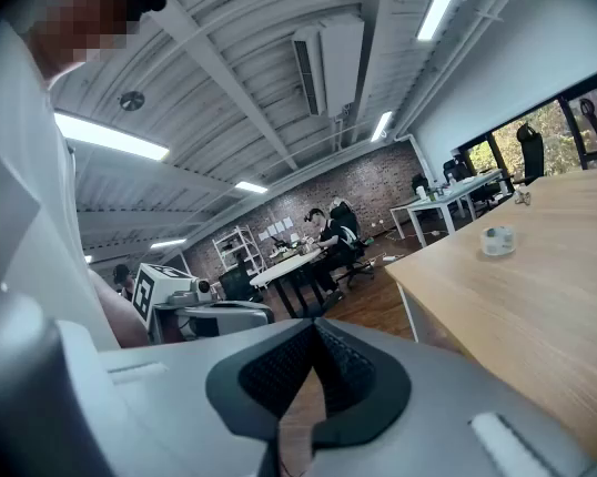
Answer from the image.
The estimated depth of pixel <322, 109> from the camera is 2.10 meters.
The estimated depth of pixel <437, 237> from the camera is 2.11 meters.
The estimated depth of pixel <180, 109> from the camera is 1.43 meters.
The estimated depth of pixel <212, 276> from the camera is 4.61 meters.
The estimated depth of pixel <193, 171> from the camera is 2.68 meters.
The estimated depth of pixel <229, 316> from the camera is 0.14 meters.
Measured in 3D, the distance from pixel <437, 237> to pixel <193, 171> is 4.23 meters.
